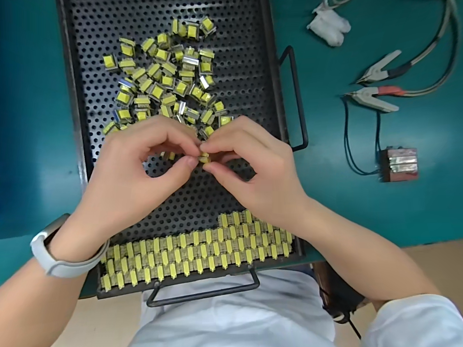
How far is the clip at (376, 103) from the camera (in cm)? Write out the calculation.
Edges: (345, 94), (404, 94)
Actual span ≈ 8.8 cm
Span in the image = 404 - 345 = 59 px
Focal length ≈ 210 px
Depth = focal length × actual span / span in the image = 210 × 8.8 / 59 = 31.3 cm
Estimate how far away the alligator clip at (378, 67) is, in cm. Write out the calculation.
Edges: (355, 83), (401, 50)
Actual span ≈ 8.5 cm
Span in the image = √((401 - 355)² + (83 - 50)²) = 57 px
Depth = focal length × actual span / span in the image = 210 × 8.5 / 57 = 31.3 cm
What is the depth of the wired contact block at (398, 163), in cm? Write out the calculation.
Edges: (379, 165), (418, 165)
Actual span ≈ 5.9 cm
Span in the image = 418 - 379 = 39 px
Depth = focal length × actual span / span in the image = 210 × 5.9 / 39 = 31.8 cm
